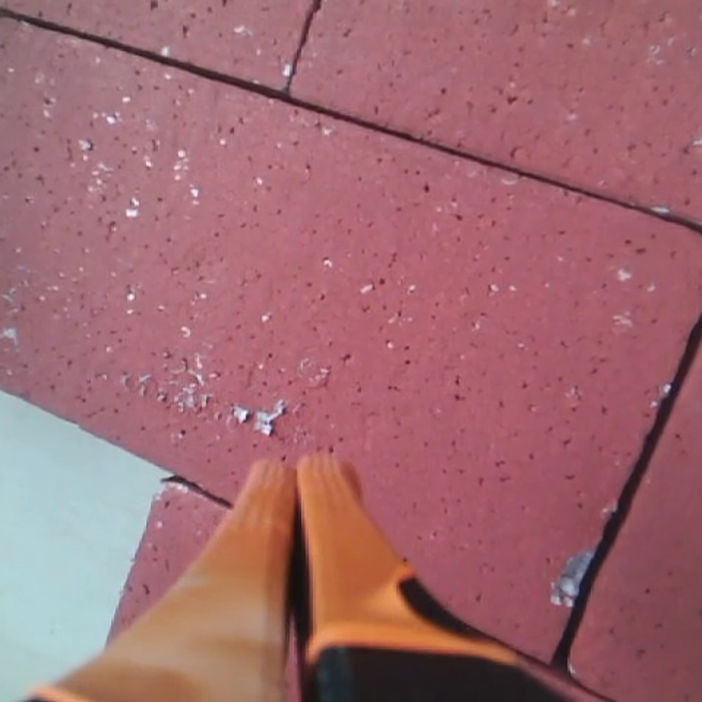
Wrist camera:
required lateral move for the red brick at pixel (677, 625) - Right.
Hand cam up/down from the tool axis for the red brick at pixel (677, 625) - Down.
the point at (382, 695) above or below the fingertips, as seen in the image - Below.
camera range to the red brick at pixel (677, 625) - 7.1 inches.
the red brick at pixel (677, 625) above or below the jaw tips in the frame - Below.
